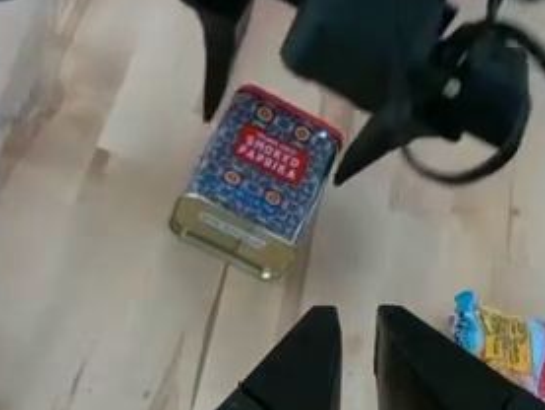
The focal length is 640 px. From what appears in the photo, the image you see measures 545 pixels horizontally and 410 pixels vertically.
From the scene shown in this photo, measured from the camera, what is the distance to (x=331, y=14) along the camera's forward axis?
0.220 m

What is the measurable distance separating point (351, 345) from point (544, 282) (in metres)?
0.148

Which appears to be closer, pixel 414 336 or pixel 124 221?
pixel 414 336

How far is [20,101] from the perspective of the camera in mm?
353

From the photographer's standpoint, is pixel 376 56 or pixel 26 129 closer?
pixel 376 56

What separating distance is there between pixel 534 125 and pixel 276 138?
9.30 inches

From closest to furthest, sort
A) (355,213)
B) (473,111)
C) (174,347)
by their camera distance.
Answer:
(473,111), (174,347), (355,213)

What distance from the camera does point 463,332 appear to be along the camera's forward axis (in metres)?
0.334

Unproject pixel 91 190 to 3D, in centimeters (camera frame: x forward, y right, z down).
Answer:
(34.1, -9.5, -0.8)

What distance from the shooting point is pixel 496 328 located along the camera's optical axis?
0.332 m

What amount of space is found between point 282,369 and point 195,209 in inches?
9.35

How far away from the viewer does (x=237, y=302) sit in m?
0.337

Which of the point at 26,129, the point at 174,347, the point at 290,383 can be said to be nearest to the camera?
the point at 290,383

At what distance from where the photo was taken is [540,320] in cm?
35.5

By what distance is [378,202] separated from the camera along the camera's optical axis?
0.394 metres

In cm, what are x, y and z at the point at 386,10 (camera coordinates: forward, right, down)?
(22.3, 4.0, -6.8)

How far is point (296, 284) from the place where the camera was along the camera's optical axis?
352 mm

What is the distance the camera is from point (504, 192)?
429 millimetres

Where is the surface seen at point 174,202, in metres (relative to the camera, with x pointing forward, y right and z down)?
(0.352, -0.053, -0.001)

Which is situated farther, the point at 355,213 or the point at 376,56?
the point at 355,213

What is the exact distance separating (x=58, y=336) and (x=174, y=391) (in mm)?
60

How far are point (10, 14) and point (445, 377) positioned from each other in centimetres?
36.9

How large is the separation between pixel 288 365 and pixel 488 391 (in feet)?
0.081
